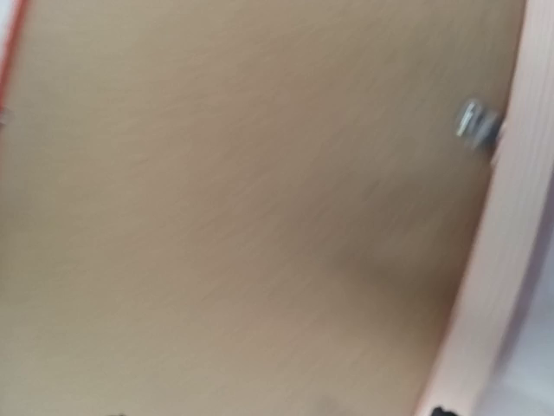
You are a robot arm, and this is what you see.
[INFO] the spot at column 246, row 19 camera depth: 179 mm.
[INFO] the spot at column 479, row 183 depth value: 139 mm.
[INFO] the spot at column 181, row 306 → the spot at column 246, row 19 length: 126 mm.
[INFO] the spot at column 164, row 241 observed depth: 191 mm.
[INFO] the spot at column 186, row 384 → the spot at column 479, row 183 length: 146 mm.
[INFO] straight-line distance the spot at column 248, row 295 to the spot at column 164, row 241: 47 mm.
